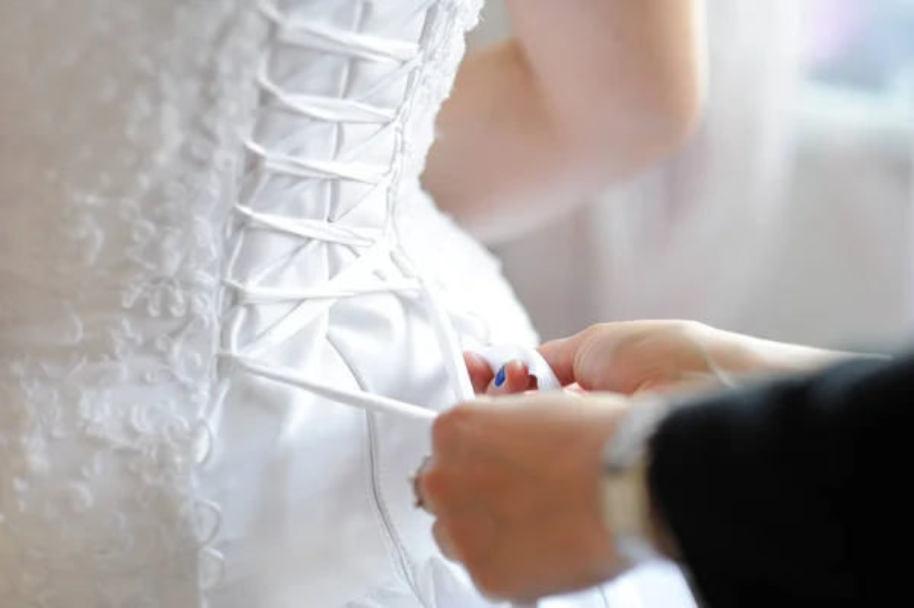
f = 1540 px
- For this image, determine the depth of the wristwatch at (631, 485). I need it in centimeters.
- 54.4cm
